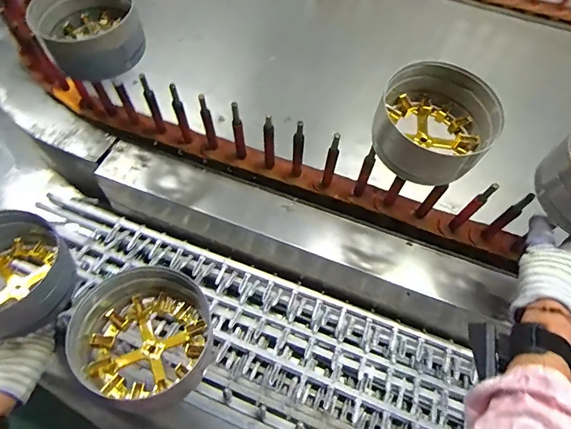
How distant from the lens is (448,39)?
106.0cm

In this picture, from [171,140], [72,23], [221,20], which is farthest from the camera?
[221,20]

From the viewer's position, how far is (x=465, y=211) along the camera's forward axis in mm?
604

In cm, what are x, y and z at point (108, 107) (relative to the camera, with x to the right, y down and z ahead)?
(-32.3, -19.5, 73.3)

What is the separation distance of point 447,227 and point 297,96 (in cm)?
77.9

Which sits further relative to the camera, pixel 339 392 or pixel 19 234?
pixel 339 392

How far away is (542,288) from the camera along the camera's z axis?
17.22 inches

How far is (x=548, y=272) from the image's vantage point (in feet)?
1.459

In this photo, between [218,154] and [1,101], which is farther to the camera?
[1,101]

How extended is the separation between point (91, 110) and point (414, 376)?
0.751 m

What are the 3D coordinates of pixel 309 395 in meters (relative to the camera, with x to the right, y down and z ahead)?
(0.041, 0.306, 0.678)

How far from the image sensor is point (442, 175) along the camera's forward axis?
1.575ft

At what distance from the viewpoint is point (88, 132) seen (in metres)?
0.766

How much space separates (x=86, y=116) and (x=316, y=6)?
2.326ft

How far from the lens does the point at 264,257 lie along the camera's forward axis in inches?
30.24

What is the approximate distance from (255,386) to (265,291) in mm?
162

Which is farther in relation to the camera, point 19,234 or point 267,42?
point 267,42

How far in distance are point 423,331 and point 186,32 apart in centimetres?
104.8

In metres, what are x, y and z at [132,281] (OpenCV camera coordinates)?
(-0.173, 0.076, 0.455)

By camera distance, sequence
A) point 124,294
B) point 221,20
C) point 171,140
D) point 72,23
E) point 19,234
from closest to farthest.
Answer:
point 124,294
point 19,234
point 72,23
point 171,140
point 221,20

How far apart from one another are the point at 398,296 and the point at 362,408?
7.63 inches

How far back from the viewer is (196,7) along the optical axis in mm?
1167

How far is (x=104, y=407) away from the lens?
0.669 metres
